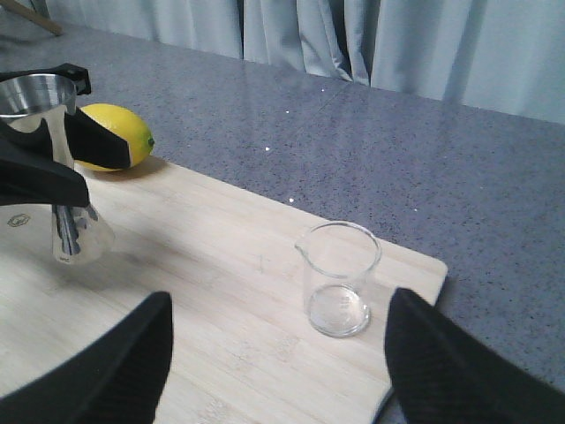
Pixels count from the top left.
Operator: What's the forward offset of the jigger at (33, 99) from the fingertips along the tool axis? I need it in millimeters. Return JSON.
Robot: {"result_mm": 159}
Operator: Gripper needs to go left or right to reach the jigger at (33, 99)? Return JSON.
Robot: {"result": "left"}
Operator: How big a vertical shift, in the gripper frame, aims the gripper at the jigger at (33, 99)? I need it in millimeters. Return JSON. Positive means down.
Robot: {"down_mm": -39}
